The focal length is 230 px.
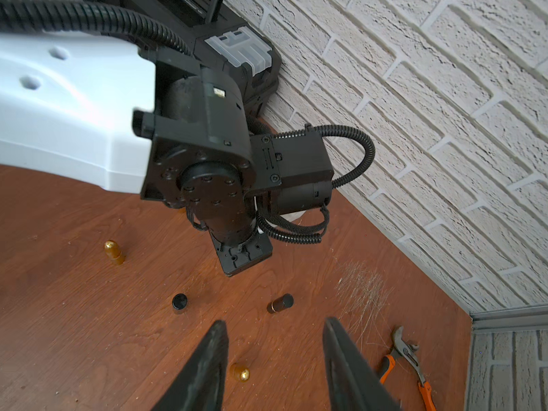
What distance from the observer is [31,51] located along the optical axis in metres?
0.093

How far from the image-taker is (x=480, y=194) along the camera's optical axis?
1.517 feet

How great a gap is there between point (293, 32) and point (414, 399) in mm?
770

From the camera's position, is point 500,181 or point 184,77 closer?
point 184,77

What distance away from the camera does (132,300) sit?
0.374 meters

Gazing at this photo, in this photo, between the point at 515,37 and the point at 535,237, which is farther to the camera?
the point at 535,237

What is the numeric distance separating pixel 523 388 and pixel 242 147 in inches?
28.37

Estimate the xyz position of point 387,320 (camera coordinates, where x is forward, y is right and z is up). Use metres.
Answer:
(0.509, 0.254, -0.238)

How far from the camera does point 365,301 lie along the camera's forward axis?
1.677ft

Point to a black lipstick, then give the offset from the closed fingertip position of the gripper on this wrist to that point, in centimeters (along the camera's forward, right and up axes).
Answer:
(280, 303), offset (28.9, 0.8, -10.2)

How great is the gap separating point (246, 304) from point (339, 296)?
203 mm

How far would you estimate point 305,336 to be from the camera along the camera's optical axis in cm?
43.9

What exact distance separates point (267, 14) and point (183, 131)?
575 millimetres

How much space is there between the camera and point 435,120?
44.2 centimetres

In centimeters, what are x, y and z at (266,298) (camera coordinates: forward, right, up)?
(44.5, -1.5, -16.6)

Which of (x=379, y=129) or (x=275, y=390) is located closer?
(x=275, y=390)

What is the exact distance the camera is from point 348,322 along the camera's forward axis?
478mm

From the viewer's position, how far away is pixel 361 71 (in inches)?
18.78
